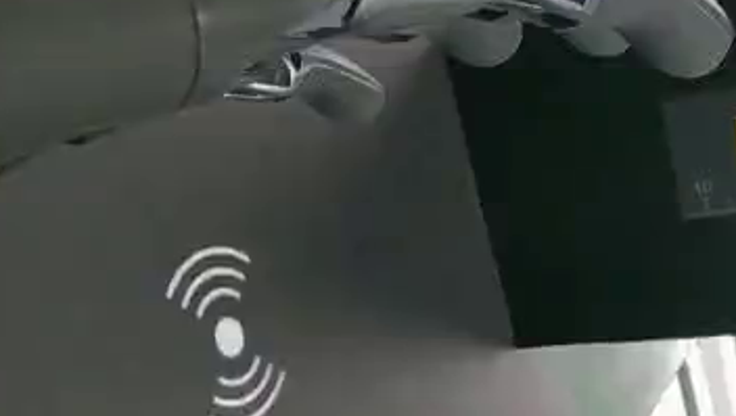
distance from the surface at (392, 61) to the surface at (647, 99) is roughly 10.9 centimetres
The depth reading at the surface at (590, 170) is 37.8 centimetres.
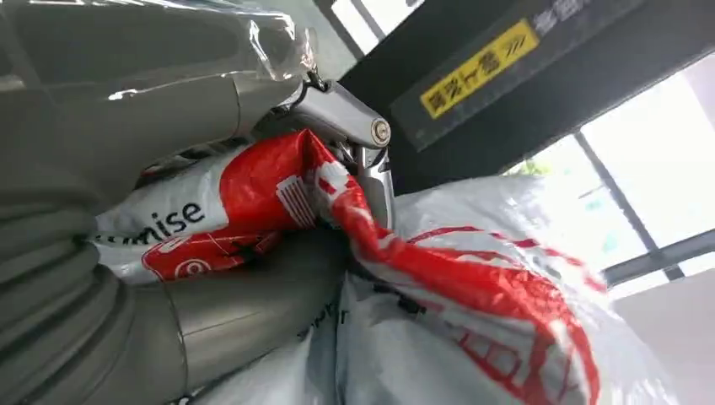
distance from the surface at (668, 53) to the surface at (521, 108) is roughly 9.6 centimetres
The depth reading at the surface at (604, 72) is 25.7 centimetres.
